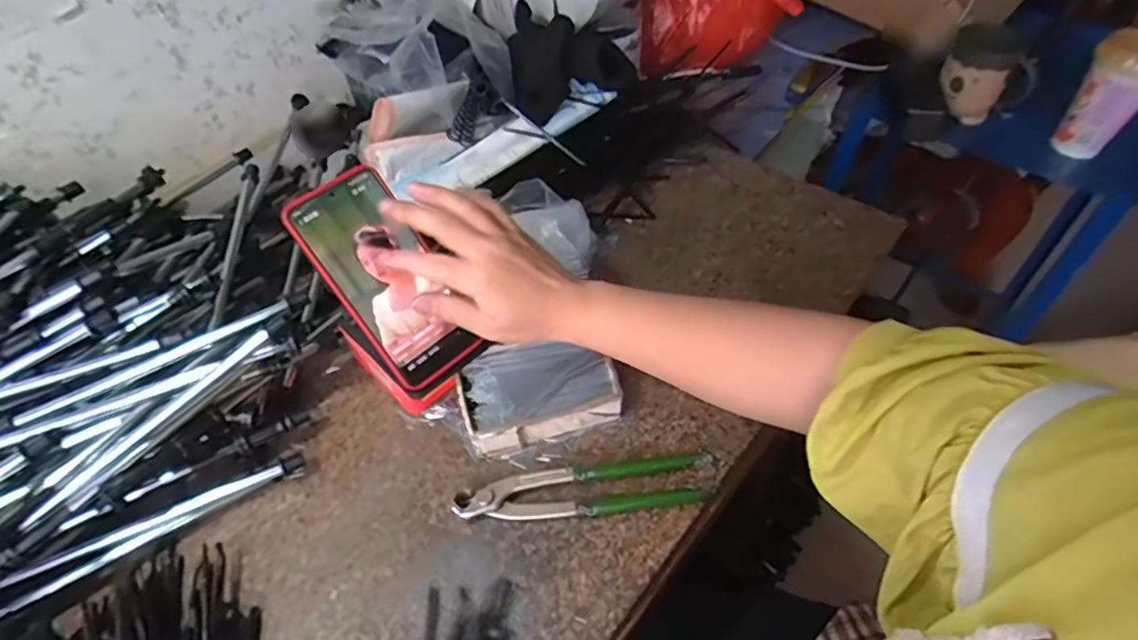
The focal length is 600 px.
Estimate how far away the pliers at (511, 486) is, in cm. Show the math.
Edge pixels: (455, 495), (711, 465)
Real size across the line of sight ≈ 19.8 cm
Size in pixels = √((711 − 455)² + (495 − 465)²) = 258 px
Distance = focal length × real size ÷ size in pixels = 600 × 19.8 ÷ 258 = 46.0 cm
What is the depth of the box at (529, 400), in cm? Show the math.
Edge pixels: (461, 413), (614, 365)
Real size across the line of sight ≈ 13.5 cm
Size in pixels = √((614 − 461)² + (413 − 365)²) = 160 px
Distance = focal length × real size ÷ size in pixels = 600 × 13.5 ÷ 160 = 50.6 cm
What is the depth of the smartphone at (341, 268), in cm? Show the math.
Edge pixels: (324, 184), (453, 373)
Real size across the line of sight ≈ 17.4 cm
Size in pixels = √((453 − 324)² + (373 − 184)²) = 229 px
Distance = focal length × real size ÷ size in pixels = 600 × 17.4 ÷ 229 = 45.6 cm
